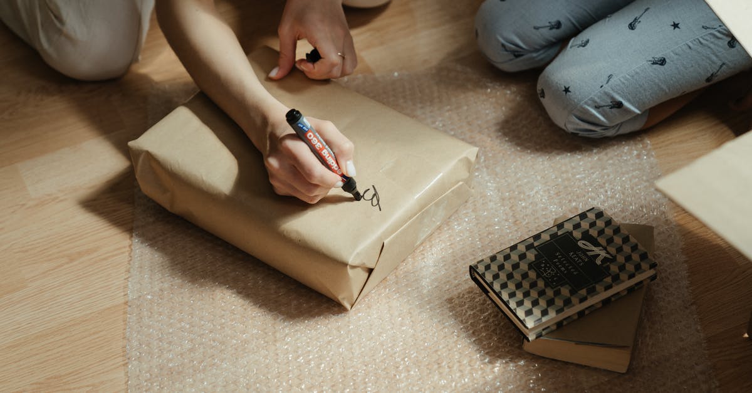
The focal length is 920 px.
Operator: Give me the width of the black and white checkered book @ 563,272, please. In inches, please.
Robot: approximately 4.1 inches
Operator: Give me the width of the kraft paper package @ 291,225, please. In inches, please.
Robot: approximately 9.1 inches
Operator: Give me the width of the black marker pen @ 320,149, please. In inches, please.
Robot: approximately 0.7 inches
